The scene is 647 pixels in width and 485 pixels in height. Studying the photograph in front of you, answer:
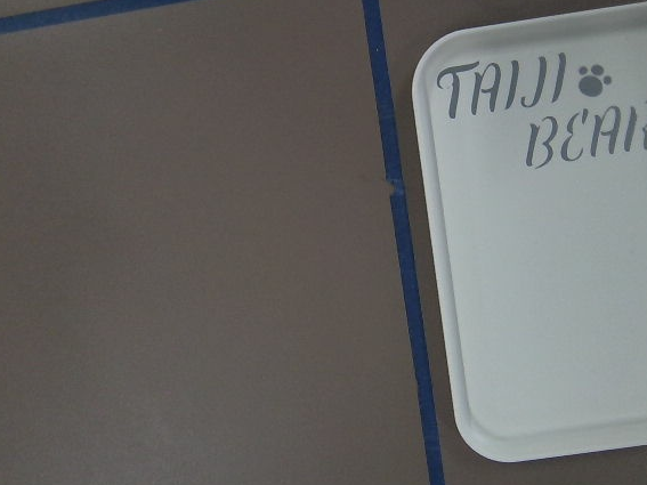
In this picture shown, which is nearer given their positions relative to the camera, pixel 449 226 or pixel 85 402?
pixel 449 226

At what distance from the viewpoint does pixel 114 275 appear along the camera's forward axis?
1.140ft

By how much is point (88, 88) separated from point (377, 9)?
186mm

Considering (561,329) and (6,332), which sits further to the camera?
(6,332)

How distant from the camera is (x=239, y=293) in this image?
34.4 cm

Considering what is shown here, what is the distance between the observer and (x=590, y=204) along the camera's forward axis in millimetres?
324

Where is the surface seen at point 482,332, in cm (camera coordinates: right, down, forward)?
(10.1, 5.7, 33.5)

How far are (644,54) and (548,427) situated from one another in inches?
9.39

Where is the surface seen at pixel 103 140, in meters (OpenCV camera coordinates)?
(-0.139, -0.064, 0.340)

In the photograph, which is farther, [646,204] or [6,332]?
[6,332]

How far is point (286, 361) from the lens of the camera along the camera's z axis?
346 millimetres

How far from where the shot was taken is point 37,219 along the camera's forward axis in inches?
13.66

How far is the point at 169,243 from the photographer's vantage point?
0.343 meters

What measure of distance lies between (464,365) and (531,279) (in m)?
0.069

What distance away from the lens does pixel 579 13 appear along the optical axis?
30.8 cm

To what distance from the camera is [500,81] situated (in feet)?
1.053

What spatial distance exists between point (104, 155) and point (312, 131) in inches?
5.23

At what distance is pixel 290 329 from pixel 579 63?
0.242 m

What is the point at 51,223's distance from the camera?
1.137ft

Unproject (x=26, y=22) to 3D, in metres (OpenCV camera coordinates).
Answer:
(-0.185, -0.138, 0.336)

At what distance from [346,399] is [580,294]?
0.163 meters
